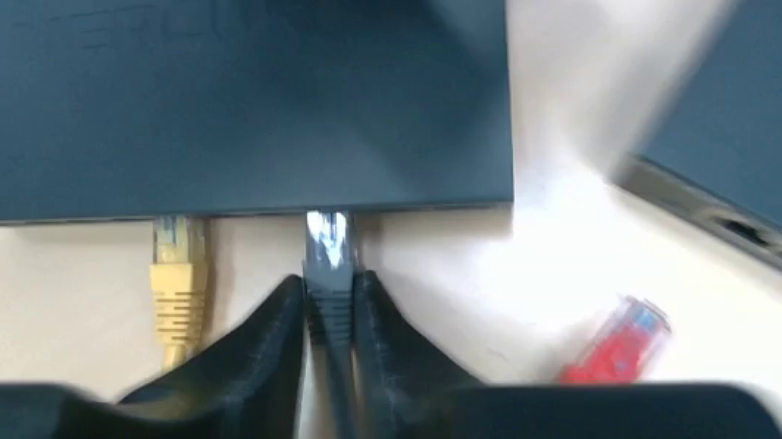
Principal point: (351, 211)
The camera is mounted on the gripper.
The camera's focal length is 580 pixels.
1. State the position of the dark switch relative to the fingertips of the gripper as x, y, z values in centimetres, with the camera axes being x right, y down, z forward.
(-2.5, -6.0, -0.5)
